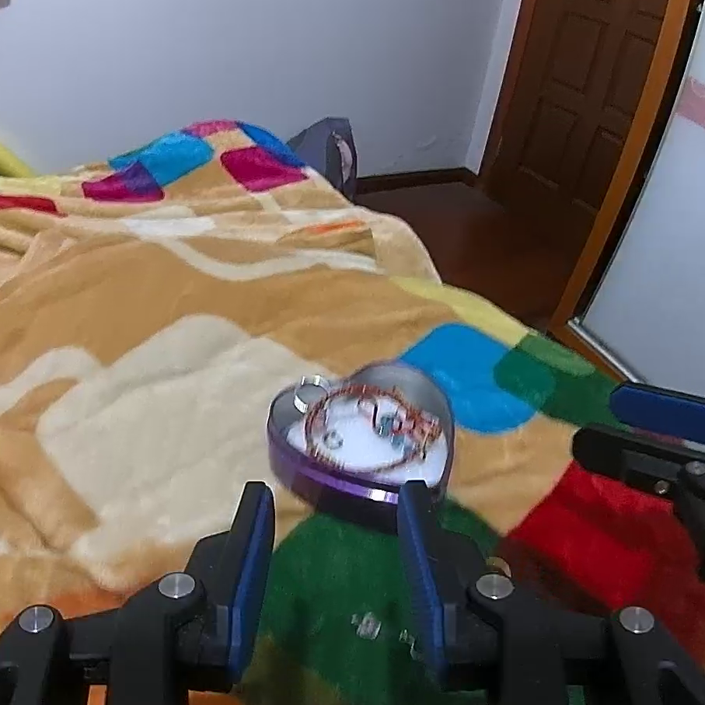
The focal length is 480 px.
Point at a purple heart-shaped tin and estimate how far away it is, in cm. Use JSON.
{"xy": [359, 435], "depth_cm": 25.8}
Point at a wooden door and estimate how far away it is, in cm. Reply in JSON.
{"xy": [608, 54], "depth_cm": 126.4}
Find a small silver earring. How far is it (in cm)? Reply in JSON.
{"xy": [368, 622], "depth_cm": 19.3}
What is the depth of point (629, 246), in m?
1.02
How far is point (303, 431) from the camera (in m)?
0.24
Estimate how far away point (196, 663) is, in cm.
6.6
